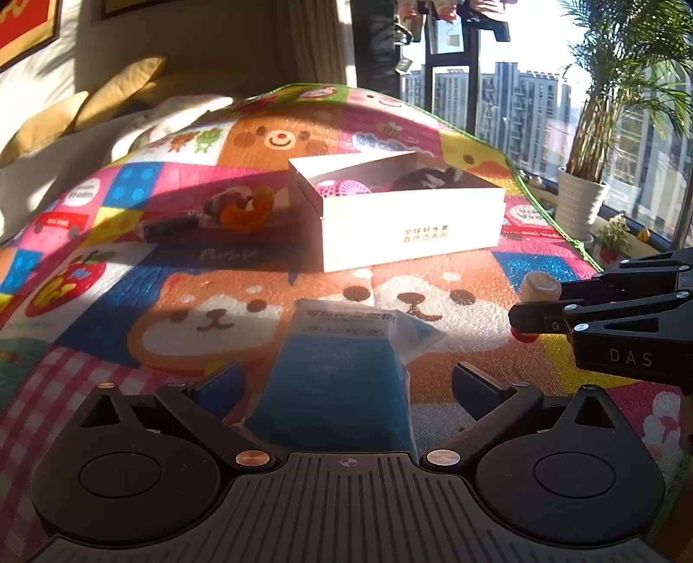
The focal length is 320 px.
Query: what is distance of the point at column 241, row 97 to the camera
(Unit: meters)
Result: Somewhere near 0.906 meters.
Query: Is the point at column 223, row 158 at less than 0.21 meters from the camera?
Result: no
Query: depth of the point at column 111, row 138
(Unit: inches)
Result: It's 30.6 inches away.
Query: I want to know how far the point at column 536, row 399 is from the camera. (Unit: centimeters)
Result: Its depth is about 8.0 centimeters.
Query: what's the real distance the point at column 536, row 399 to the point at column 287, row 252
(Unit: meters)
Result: Roughly 0.278 meters in a straight line.
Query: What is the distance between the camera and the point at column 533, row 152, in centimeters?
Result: It's about 219.0 centimeters away.
